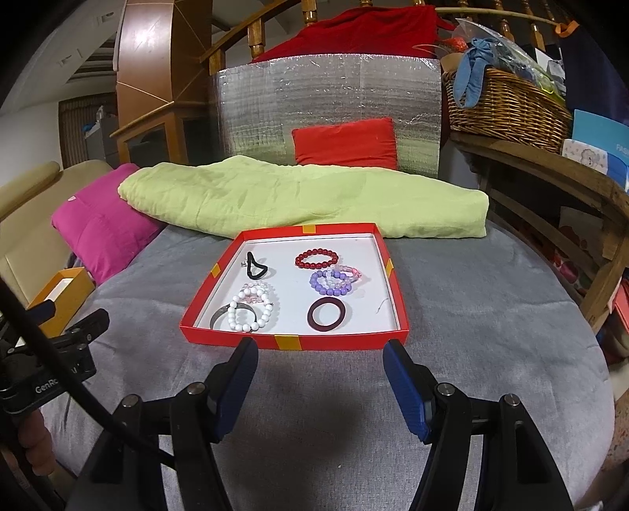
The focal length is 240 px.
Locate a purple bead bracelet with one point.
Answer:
[329,285]

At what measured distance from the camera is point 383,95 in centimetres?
74.0

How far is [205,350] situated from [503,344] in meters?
0.369

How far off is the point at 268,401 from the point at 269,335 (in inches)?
2.68

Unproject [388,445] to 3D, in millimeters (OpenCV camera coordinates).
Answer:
(59, 142, 161)

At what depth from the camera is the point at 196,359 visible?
9.68 inches

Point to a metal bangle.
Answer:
[220, 317]

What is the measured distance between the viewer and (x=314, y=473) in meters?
0.146

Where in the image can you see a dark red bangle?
[327,313]

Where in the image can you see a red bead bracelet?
(317,258)

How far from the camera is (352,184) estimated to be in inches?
19.84

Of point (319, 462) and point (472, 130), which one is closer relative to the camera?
point (319, 462)

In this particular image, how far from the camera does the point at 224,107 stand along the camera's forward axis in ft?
2.704

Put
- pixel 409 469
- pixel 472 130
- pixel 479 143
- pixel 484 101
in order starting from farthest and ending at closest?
1. pixel 479 143
2. pixel 472 130
3. pixel 484 101
4. pixel 409 469

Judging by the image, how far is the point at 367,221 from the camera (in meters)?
0.452

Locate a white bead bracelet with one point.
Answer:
(252, 315)

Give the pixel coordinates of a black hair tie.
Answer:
(256, 267)

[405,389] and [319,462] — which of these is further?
[319,462]

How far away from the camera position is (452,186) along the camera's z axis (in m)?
0.456

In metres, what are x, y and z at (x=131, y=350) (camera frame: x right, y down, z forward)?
(-0.259, 0.101, 0.249)

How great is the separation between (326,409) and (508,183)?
42.32 inches

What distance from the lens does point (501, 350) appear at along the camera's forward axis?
0.726 ft

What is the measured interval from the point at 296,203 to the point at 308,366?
33.9cm
